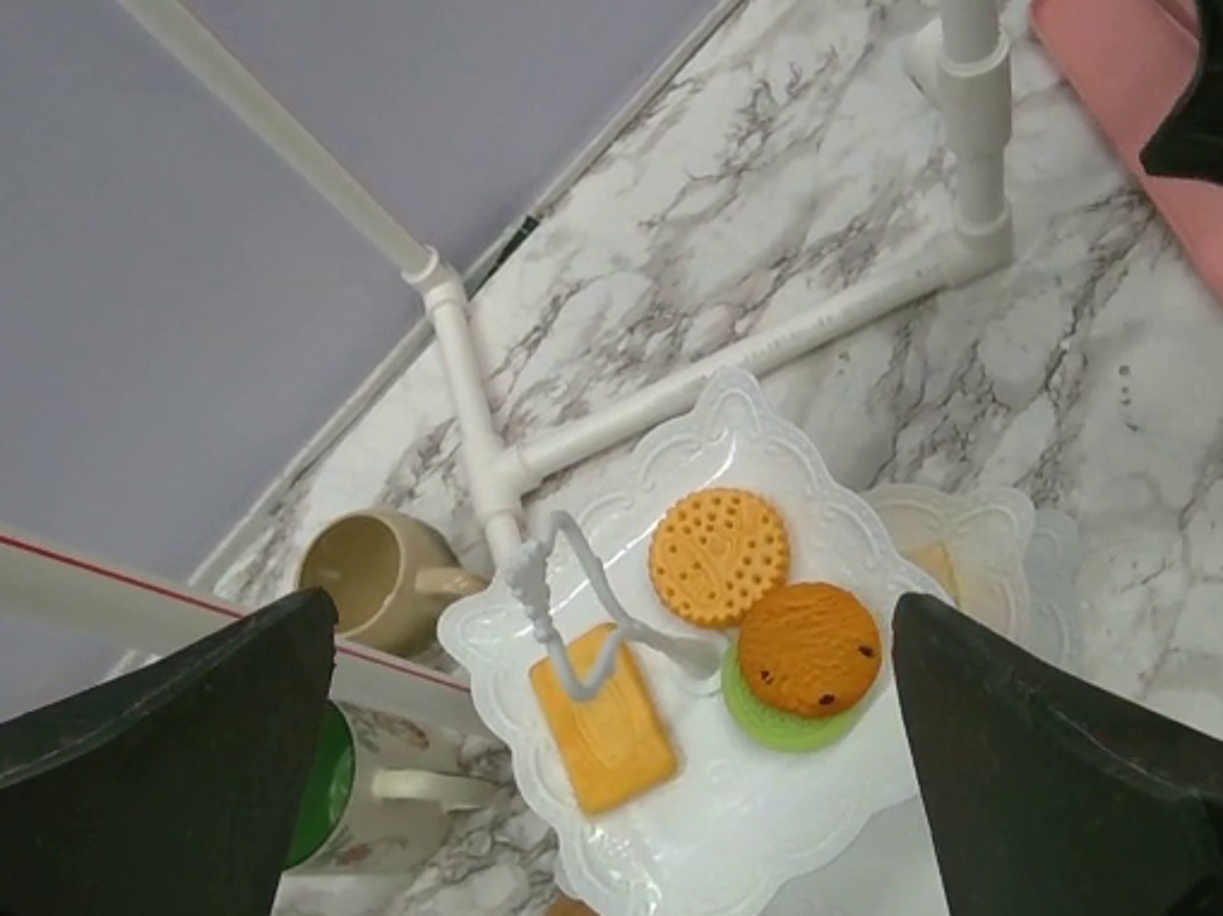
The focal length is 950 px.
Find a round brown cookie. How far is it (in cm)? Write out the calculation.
Location: (724, 542)
Edges: (663, 601), (771, 506)
Span in pixels = √((771 − 663)² + (601 − 506)²) = 144 px
Physical span ≈ 4.8 cm
Depth = focal length × physical span / span in pixels = 950 × 4.8 / 144 = 31.7 cm
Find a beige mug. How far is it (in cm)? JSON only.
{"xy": [392, 575], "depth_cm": 62.2}
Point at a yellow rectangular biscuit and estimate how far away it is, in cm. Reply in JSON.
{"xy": [616, 751], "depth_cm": 30.6}
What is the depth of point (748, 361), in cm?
61.9
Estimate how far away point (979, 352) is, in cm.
58.4
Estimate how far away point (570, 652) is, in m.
0.33
